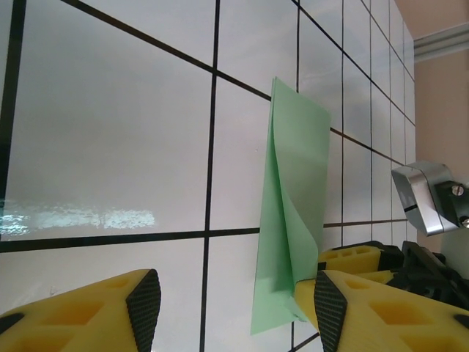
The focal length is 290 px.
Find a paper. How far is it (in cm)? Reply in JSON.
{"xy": [296, 175], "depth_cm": 24.9}
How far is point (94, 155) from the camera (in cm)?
12.5
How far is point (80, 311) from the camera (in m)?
0.071
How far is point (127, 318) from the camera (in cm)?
7.0
